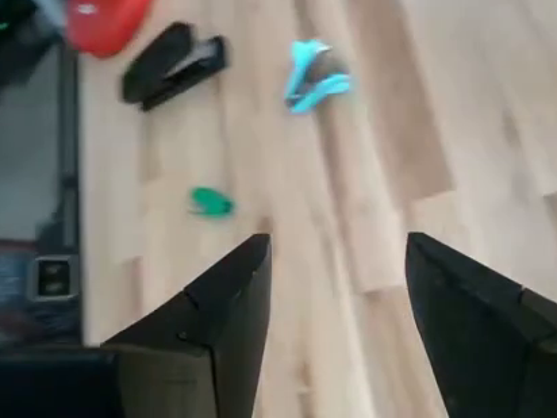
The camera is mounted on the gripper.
Query: Relative to the TCP, is the black stapler @ (179, 61) off to the right? (Y/N)
Result: N
Query: Can you tell how far the black stapler @ (179, 61) is from the camera, in mm? Roughly is fine.
Result: 399 millimeters
